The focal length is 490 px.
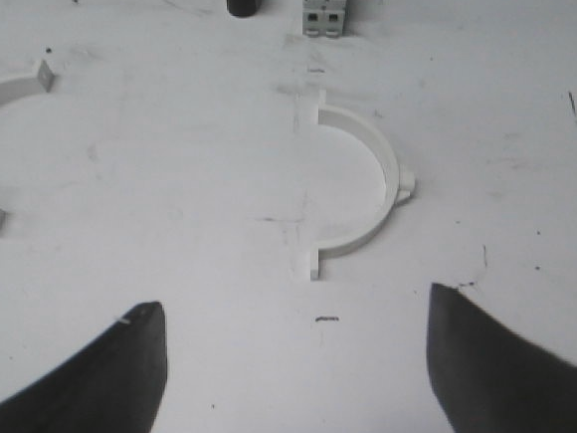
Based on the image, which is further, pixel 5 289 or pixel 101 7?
pixel 101 7

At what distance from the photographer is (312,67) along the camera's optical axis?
0.42 m

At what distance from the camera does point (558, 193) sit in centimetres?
36.3

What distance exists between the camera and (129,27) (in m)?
0.44

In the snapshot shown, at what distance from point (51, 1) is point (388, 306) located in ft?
1.33

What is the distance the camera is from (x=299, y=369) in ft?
1.02

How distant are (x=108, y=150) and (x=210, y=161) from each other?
8.0 cm

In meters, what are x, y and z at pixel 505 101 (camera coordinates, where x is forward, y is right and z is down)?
(0.399, 0.178, -0.094)

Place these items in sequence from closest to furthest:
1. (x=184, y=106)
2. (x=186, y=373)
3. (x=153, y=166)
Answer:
(x=186, y=373) → (x=153, y=166) → (x=184, y=106)

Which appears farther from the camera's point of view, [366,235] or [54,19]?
[54,19]

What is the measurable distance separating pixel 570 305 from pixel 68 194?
36.0cm

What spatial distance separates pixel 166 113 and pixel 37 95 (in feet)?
0.36

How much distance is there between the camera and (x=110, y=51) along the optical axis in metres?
0.43

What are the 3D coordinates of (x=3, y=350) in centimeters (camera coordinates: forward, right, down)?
(31.8, -18.1, 8.5)

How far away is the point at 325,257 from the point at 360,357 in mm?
70

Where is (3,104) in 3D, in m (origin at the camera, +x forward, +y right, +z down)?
(0.401, -0.232, -0.092)

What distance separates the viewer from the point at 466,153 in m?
0.38

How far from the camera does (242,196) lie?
365 mm

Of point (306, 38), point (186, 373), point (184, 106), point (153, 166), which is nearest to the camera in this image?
point (186, 373)

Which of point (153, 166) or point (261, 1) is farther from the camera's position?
point (261, 1)

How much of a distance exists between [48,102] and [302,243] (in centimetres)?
24.1

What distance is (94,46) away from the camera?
16.87 inches

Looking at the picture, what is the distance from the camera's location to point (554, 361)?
0.08 metres
